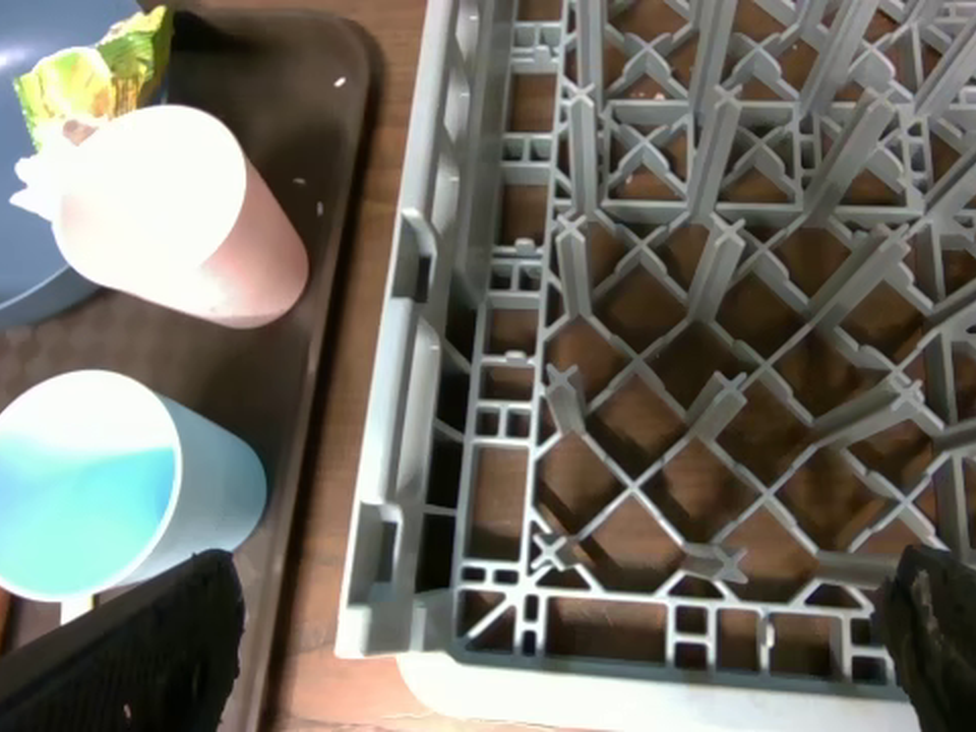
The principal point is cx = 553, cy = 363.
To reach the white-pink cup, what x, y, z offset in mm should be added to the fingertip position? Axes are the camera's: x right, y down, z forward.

-157, -91, 177

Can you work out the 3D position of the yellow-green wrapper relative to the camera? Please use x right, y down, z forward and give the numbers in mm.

-231, -135, 324

